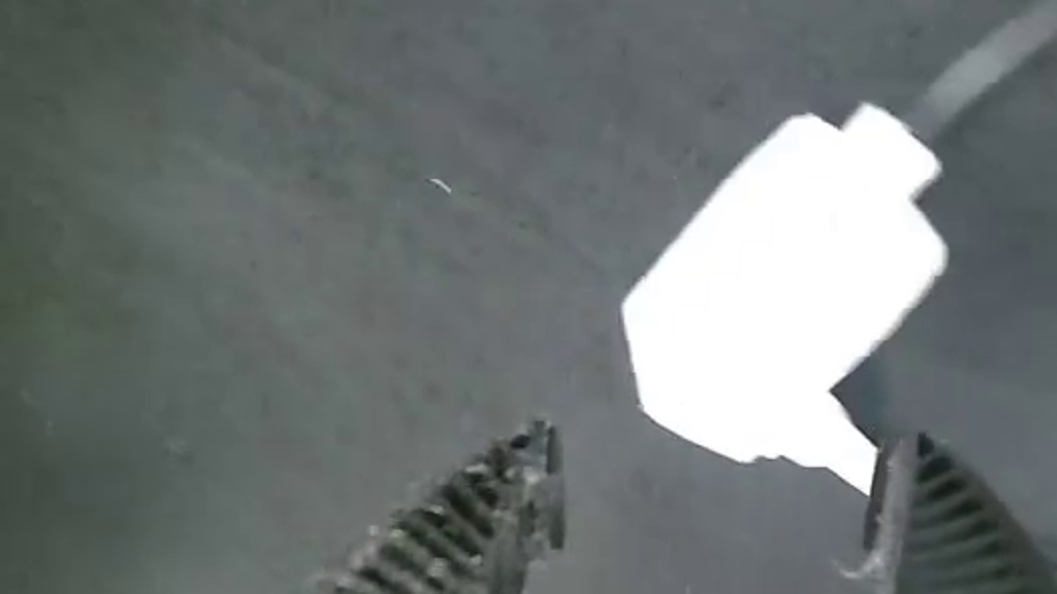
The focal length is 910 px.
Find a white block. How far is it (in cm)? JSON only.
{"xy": [776, 290], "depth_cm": 16.2}
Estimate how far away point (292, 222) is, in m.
0.162
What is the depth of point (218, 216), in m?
0.162
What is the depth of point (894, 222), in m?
0.154
